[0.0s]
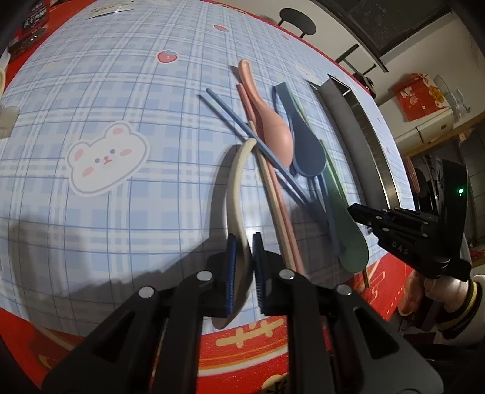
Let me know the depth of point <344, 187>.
23.3 cm
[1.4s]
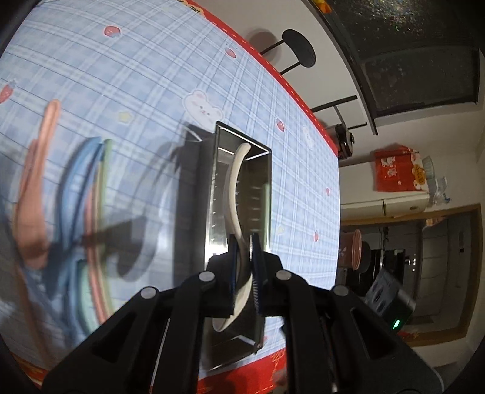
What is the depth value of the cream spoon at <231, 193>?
13.1 cm
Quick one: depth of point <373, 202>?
144.6 cm
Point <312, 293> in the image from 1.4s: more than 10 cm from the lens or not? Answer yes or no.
no
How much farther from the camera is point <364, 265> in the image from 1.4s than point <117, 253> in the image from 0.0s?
95.8 cm
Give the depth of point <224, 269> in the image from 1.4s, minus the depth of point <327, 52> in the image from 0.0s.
-98.5 cm
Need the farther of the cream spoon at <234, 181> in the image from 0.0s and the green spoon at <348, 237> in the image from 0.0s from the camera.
the green spoon
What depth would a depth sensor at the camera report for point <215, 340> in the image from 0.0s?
10.6 cm
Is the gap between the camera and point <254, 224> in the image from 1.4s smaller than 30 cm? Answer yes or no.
yes
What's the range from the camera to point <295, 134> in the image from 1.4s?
40.9 cm
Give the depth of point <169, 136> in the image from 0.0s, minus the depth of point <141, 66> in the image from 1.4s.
-2.6 cm
